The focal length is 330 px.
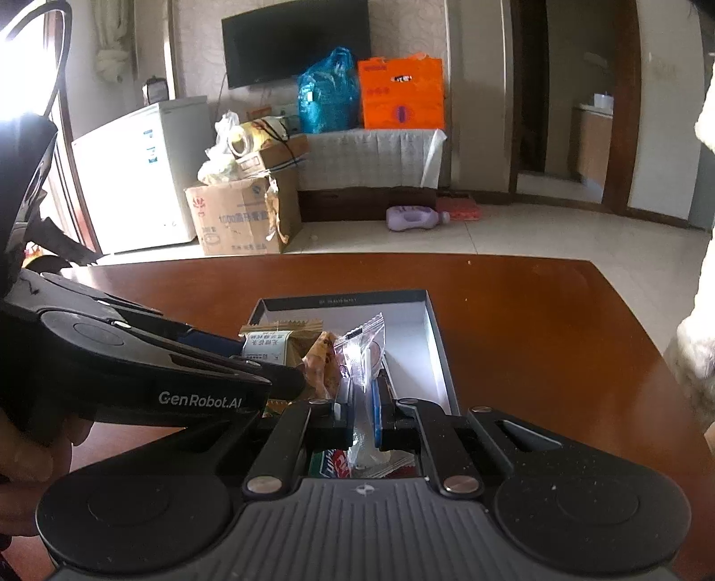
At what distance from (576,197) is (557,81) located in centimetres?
138.5

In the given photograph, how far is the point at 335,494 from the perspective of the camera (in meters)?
0.05

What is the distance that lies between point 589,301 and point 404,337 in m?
0.26

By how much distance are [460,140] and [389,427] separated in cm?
210.2

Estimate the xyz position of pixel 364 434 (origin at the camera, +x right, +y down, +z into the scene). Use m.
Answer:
(-0.001, 0.052, 0.125)

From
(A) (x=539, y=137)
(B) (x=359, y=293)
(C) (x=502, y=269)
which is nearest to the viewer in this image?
(B) (x=359, y=293)

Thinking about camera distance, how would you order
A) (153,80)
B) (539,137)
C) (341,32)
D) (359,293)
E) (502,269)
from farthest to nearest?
(539,137) → (341,32) → (153,80) → (502,269) → (359,293)

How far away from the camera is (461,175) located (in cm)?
194.7

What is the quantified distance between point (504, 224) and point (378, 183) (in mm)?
745

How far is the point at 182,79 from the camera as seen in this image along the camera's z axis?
1690mm

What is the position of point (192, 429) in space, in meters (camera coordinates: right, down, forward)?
(-0.049, 0.035, 0.079)

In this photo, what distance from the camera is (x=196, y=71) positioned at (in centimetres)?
166.3

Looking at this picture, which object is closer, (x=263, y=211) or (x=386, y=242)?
(x=263, y=211)

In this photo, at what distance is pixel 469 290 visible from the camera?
39.8 cm

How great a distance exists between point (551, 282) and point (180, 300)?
1.726 ft

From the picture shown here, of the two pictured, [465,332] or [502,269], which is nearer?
[465,332]

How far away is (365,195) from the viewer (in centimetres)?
172.3

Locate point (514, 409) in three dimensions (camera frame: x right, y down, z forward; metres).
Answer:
(0.125, 0.088, 0.249)

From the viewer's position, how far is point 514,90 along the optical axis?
155.5cm

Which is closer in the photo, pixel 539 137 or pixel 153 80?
pixel 153 80

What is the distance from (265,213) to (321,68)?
894 millimetres

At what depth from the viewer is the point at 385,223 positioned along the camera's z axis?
1.76m

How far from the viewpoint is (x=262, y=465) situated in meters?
0.06
